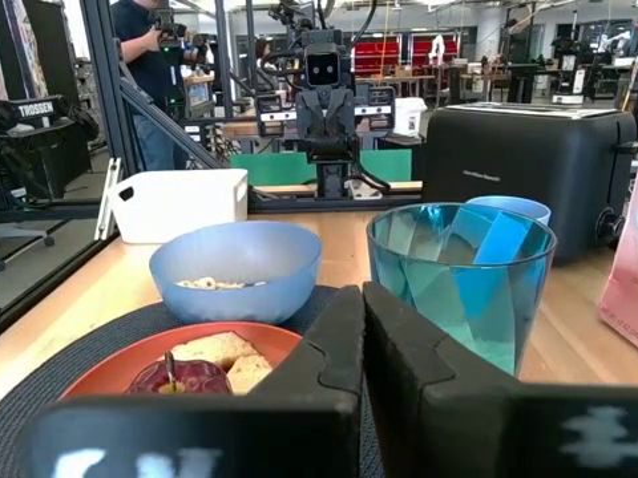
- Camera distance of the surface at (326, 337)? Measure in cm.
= 7.5
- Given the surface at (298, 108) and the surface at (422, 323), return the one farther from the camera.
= surface at (298, 108)
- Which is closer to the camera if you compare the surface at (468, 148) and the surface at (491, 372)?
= surface at (491, 372)
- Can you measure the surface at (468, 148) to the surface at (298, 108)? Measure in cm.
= 23.1
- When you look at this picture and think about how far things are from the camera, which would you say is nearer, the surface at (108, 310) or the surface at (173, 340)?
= surface at (173, 340)
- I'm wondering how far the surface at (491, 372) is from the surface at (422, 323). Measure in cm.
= 1.9
